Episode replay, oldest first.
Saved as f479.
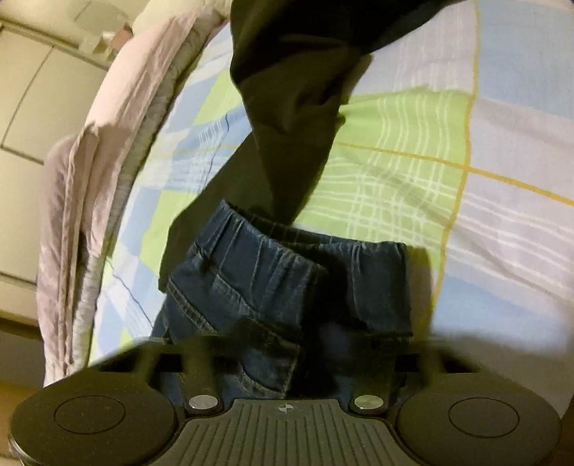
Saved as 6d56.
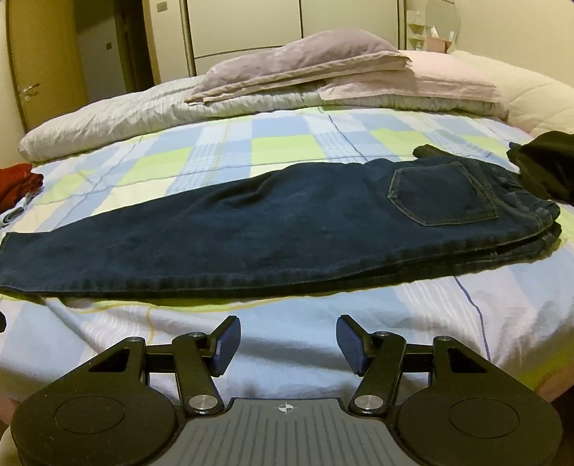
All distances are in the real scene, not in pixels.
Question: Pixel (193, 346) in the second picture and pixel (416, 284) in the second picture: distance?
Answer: 21.1 cm.

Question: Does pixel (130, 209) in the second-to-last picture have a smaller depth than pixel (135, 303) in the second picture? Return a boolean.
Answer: False

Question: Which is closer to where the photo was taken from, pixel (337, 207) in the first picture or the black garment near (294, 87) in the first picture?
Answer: Pixel (337, 207) in the first picture.

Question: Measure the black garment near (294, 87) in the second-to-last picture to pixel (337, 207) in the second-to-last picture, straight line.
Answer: 12.5 cm.

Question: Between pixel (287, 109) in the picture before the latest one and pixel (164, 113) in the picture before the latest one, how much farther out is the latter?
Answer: 42.2 cm.

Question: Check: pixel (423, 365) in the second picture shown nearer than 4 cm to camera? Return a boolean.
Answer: False

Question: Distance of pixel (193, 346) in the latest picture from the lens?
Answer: 8.3 cm.

